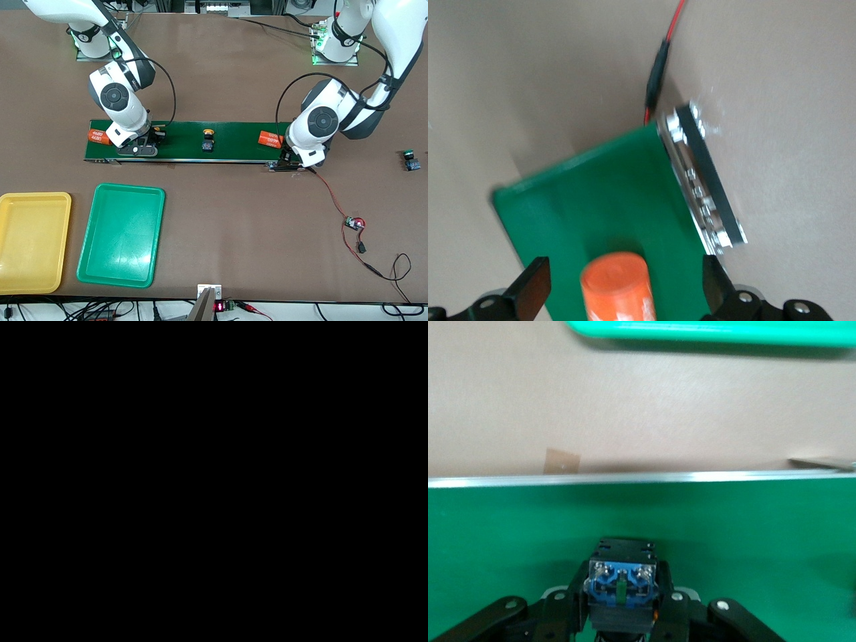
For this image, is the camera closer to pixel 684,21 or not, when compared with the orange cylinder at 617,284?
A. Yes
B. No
B
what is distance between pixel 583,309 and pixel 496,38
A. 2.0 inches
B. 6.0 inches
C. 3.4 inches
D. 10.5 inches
D
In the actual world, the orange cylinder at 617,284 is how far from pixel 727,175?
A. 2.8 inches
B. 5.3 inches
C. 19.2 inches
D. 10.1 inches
B
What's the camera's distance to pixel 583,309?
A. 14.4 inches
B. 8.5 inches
B
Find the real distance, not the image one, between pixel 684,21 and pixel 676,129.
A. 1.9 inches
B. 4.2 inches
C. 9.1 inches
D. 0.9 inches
B
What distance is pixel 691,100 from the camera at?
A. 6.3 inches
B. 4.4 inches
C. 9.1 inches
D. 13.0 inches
C
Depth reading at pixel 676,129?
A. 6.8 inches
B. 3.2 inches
A
